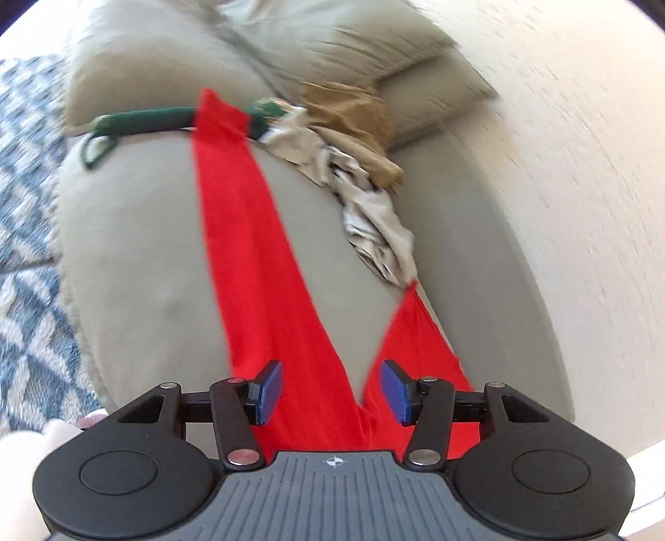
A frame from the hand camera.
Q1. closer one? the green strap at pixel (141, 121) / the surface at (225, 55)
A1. The green strap at pixel (141, 121)

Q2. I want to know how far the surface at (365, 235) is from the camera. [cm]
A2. 47.7 centimeters

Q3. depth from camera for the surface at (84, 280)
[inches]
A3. 6.2 inches

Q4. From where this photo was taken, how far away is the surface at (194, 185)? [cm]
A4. 24.7 centimeters

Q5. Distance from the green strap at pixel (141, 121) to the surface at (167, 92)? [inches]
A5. 4.5 inches

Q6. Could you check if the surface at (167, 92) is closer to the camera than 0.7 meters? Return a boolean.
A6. True

